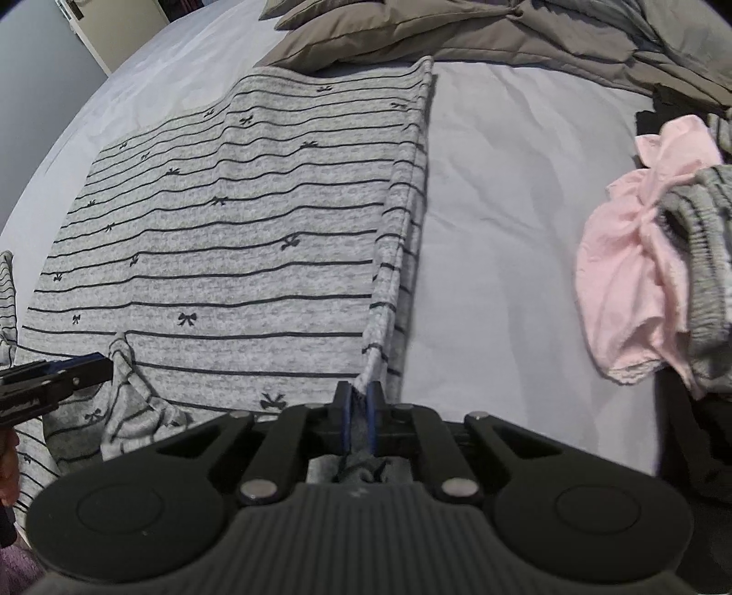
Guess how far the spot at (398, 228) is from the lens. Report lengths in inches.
9.3 in
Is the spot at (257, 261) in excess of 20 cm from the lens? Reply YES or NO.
YES
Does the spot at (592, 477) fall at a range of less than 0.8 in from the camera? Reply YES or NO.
NO
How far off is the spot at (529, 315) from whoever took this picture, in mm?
208 mm
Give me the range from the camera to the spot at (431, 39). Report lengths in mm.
319 mm
